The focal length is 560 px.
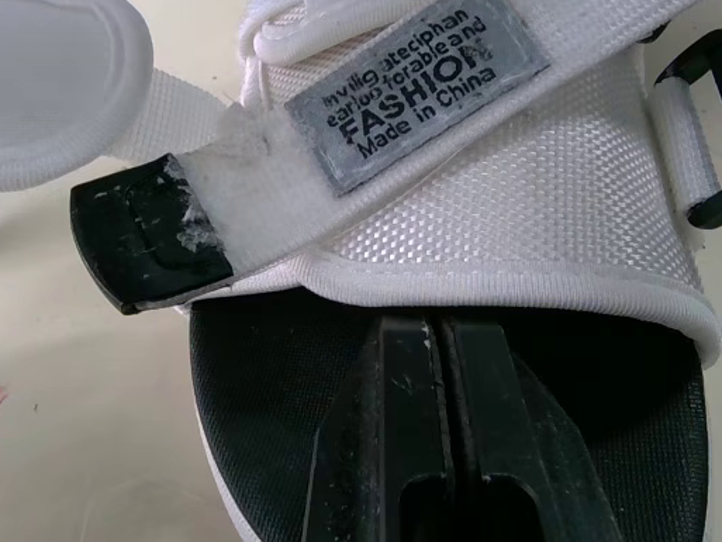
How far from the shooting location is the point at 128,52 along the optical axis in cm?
9.0

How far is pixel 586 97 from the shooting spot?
89mm

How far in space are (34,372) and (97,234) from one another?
0.290 ft

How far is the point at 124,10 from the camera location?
8.9 centimetres

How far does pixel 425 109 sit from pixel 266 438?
0.062m

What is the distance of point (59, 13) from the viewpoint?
84 millimetres

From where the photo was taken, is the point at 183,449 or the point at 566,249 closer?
the point at 566,249

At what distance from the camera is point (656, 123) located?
0.107 meters

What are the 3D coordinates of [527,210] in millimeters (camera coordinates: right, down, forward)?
(25, -9, 81)

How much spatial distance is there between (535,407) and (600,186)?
1.50 inches

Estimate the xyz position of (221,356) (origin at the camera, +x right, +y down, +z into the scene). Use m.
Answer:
(-0.027, 0.017, 0.107)

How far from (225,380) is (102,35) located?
0.204 feet

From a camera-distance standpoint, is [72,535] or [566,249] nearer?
[566,249]

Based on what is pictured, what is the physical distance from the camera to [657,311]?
0.266 ft

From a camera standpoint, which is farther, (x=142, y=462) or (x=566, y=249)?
(x=142, y=462)

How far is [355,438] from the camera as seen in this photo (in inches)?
2.50

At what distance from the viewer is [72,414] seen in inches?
5.32

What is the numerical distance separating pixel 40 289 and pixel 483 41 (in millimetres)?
146

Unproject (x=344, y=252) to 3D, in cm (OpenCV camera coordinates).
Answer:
(-0.2, -0.3, 8.3)

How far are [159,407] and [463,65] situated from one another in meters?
0.103

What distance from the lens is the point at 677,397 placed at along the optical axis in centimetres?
9.6
